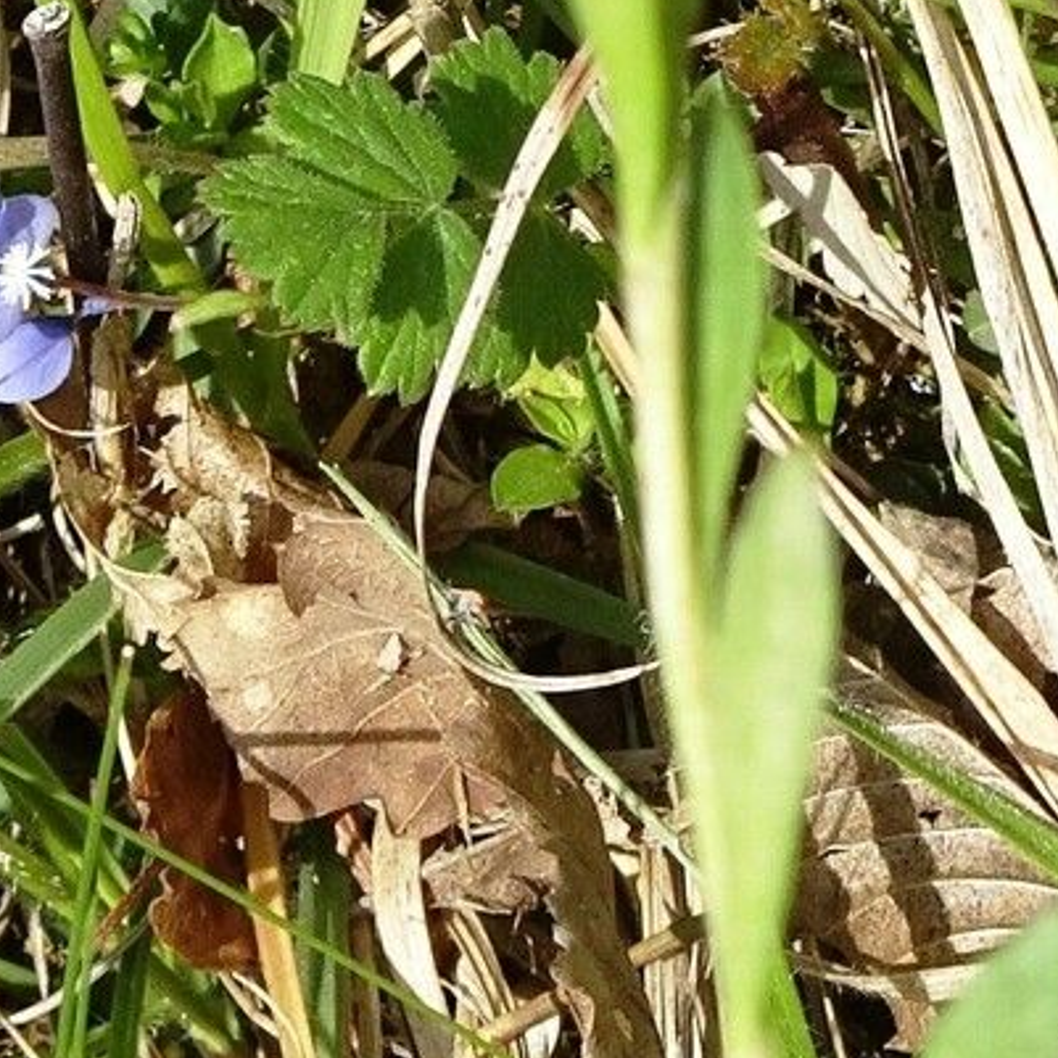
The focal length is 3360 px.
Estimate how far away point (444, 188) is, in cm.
31.9
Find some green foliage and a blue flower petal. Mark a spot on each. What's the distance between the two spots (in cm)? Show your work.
Green foliage: at (394, 236), depth ≈ 31.8 cm
Blue flower petal: at (19, 362), depth ≈ 31.4 cm
Offset in the image plane ≈ 3.7 cm
Depth offset = 31.8 - 31.4 = 0.4 cm
Straight-line distance = √(offset in the image plane² + depth offset²) = √(3.7² + 0.4²) = 3.7 cm
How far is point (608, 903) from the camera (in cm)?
34.1
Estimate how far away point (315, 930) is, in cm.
33.9
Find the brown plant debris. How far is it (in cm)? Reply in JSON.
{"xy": [436, 769], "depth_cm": 33.6}
